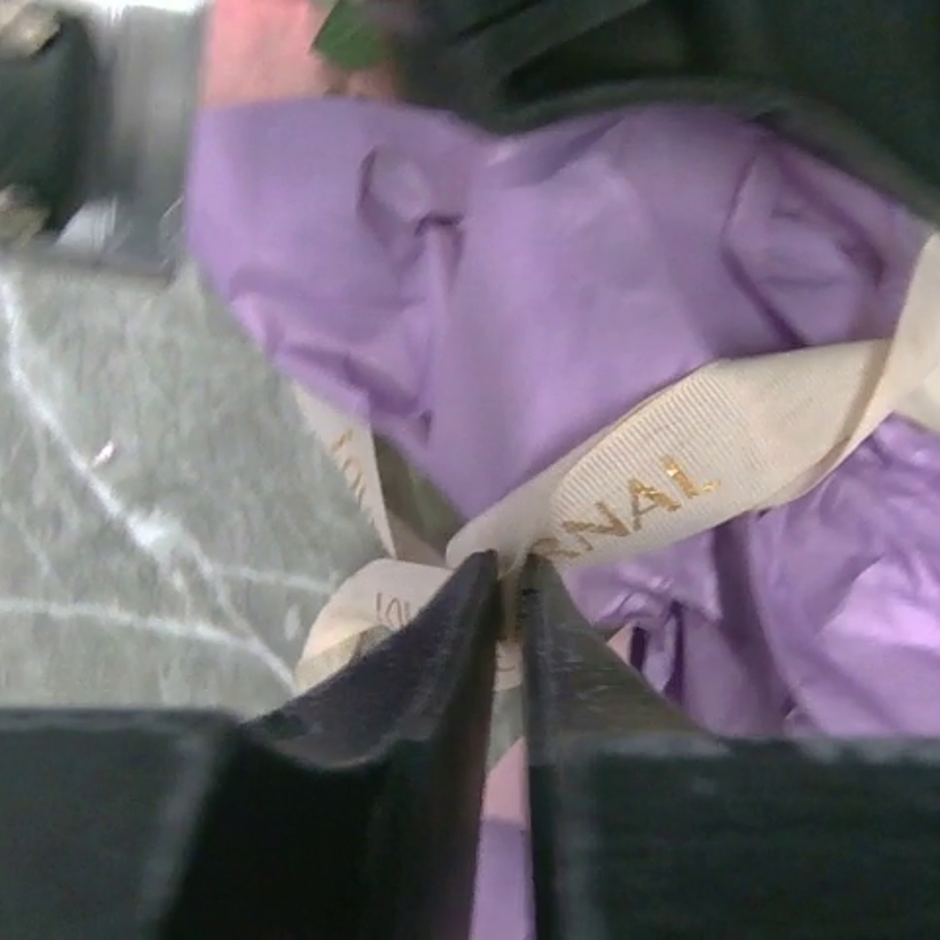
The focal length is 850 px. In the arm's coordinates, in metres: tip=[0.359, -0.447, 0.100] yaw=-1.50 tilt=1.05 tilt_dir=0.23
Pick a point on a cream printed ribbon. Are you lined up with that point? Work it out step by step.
Cream printed ribbon: at (745, 431)
Going straight down, the gripper lands at: (598, 583)
Offset right in the picture ≈ 0.041 m
Offset up in the picture ≈ 0.023 m
Picture right, in the arm's axes = (cos(yaw), sin(yaw)) = (cos(-1.50), sin(-1.50)) = (0.071, -0.997)
Picture up, in the arm's axes = (-sin(yaw), cos(yaw)) = (0.997, 0.071)
Move = offset right × picture right + offset up × picture up = 0.041 × (0.071, -0.997) + 0.023 × (0.997, 0.071) = (0.026, -0.039) m
Goal = tip + move = (0.359, -0.447) + (0.026, -0.039) = (0.385, -0.486) m
Length of the move = √(0.026² + (-0.039)²) = 0.047 m
Lined up (within 0.02 m)? 0.047 ≥ 0.02, so no
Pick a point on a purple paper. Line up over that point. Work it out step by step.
Purple paper: at (480, 282)
Going straight down, the gripper lands at: (598, 583)
Offset right in the picture ≈ -0.005 m
Offset up in the picture ≈ 0.053 m
Picture right, in the arm's axes = (cos(yaw), sin(yaw)) = (cos(-1.50), sin(-1.50)) = (0.071, -0.997)
Picture up, in the arm's axes = (-sin(yaw), cos(yaw)) = (0.997, 0.071)
Move = offset right × picture right + offset up × picture up = -0.005 × (0.071, -0.997) + 0.053 × (0.997, 0.071) = (0.052, 0.009) m
Goal = tip + move = (0.359, -0.447) + (0.052, 0.009) = (0.411, -0.438) m
Length of the move = √(0.052² + 0.009²) = 0.053 m
Lined up before moving (within 0.02 m)? 0.053 ≥ 0.02, so no
